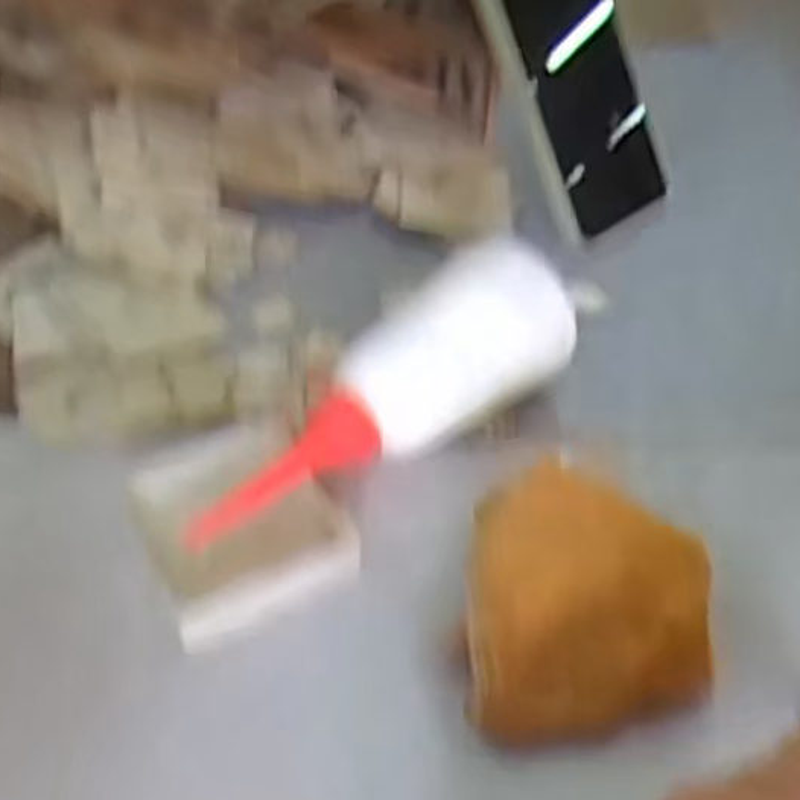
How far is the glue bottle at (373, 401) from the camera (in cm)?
42.2
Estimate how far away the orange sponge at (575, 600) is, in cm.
34.3
